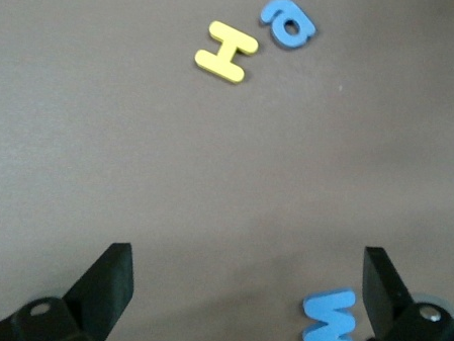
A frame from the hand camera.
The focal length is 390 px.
The gripper is, relative to the blue foam letter seen at (282, 11) in this image, on the left.
best vertical move in the frame to get closer to the blue zigzag letter seen at (327, 336): down
Along the image's vertical axis, the blue foam letter seen at (282, 11) is displaced from the blue zigzag letter seen at (327, 336) in this direction: up.
Answer: to be horizontally centred in the photo, the blue zigzag letter seen at (327, 336) moves left.
